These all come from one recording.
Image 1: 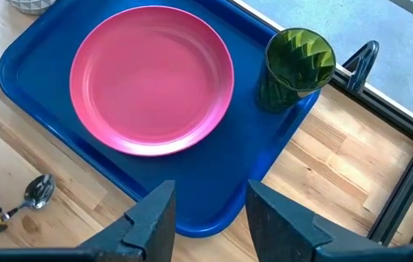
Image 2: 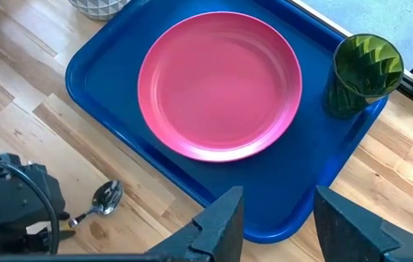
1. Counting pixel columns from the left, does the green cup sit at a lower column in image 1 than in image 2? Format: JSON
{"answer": "yes"}
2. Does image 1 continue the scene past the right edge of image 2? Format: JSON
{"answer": "yes"}
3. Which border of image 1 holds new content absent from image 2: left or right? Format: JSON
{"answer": "right"}
